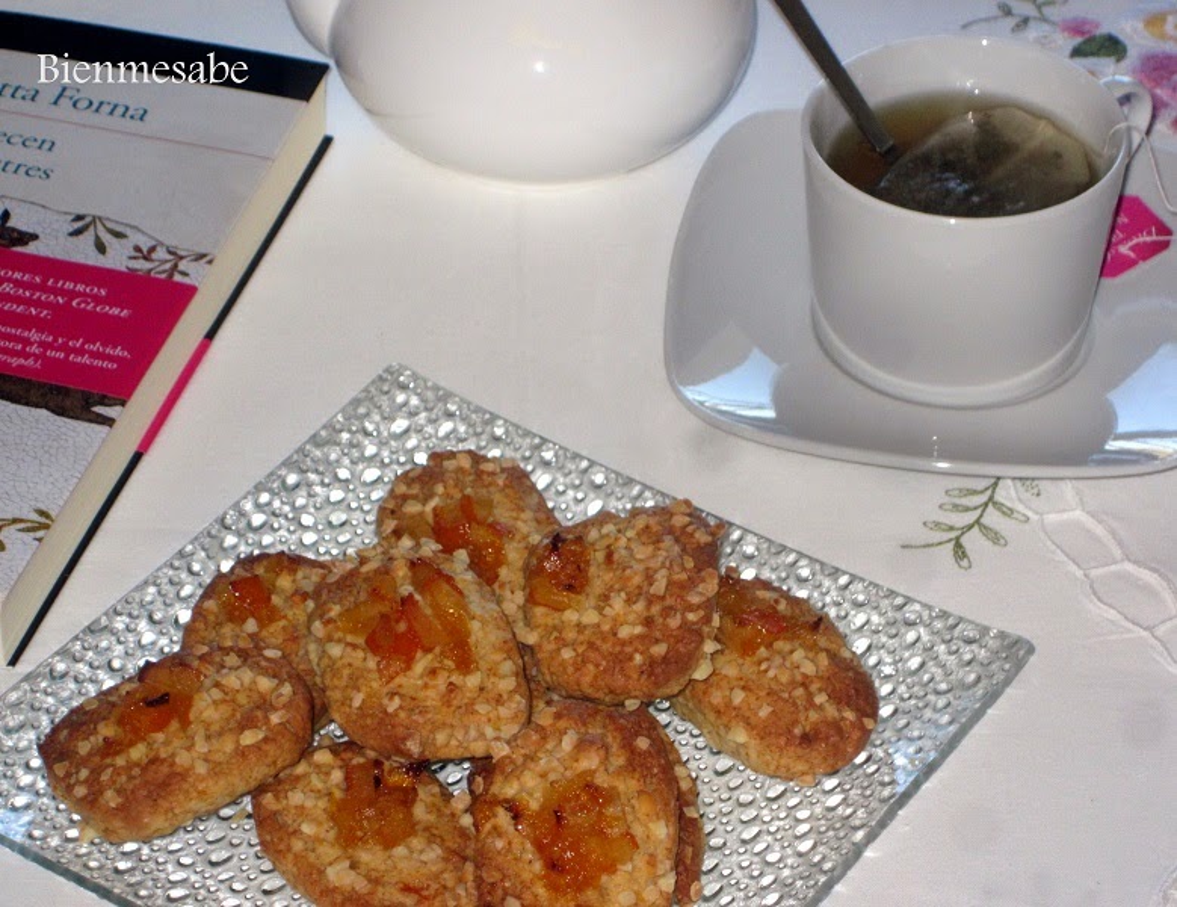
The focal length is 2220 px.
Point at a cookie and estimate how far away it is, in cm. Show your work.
Location: (177, 739)
Edge pixels: (53, 791), (307, 691)
Apparent size = √((307 − 53)² + (791 − 691)²) = 273 px
True size ≈ 6.5 cm
Depth = focal length × true size ÷ apparent size = 2220 × 6.5 ÷ 273 = 52.9 cm
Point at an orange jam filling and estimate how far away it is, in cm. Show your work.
Location: (577, 833)
Edge pixels: (544, 795), (611, 872)
Apparent size = √((611 − 544)² + (872 − 795)²) = 102 px
True size ≈ 2.4 cm
Depth = focal length × true size ÷ apparent size = 2220 × 2.4 ÷ 102 = 52.2 cm
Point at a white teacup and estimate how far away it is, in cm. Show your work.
Location: (966, 266)
Edge pixels: (899, 396), (1038, 49)
Apparent size = √((1038 − 899)² + (396 − 49)²) = 374 px
True size ≈ 10.2 cm
Depth = focal length × true size ÷ apparent size = 2220 × 10.2 ÷ 374 = 60.5 cm
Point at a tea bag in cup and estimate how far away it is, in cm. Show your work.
Location: (988, 167)
Edge pixels: (875, 185), (1088, 154)
Apparent size = √((1088 − 875)² + (185 − 154)²) = 215 px
True size ≈ 5.9 cm
Depth = focal length × true size ÷ apparent size = 2220 × 5.9 ÷ 215 = 60.9 cm
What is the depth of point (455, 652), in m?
0.530
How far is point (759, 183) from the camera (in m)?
0.691
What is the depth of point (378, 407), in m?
0.610
